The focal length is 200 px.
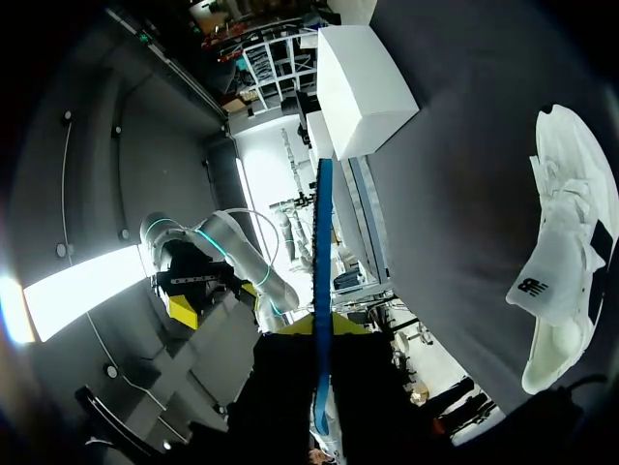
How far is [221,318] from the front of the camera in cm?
279.2

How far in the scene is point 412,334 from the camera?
110.76 inches

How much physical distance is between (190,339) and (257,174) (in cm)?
384.9

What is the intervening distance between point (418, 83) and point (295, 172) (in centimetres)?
365.3

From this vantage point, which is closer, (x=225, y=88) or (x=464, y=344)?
(x=464, y=344)

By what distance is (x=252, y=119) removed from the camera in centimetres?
413.2

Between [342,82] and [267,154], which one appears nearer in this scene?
[342,82]

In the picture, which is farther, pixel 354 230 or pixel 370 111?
pixel 354 230

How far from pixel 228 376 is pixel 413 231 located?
4033mm

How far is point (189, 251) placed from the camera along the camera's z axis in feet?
0.862

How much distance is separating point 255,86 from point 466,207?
160.39 inches

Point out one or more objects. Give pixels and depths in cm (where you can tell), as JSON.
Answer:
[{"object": "insole", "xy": [323, 281]}, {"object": "shoe", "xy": [566, 241]}, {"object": "white box", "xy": [363, 88], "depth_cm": 32.5}]

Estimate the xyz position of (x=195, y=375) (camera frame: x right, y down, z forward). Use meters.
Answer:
(-1.934, 2.067, 2.085)

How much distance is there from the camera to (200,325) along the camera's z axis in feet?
7.314

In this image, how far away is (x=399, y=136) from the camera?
1.551 ft

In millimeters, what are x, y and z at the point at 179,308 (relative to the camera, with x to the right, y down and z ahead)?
(-148, 72, 160)

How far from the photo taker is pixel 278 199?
4.646 meters

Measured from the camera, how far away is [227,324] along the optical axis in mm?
3574
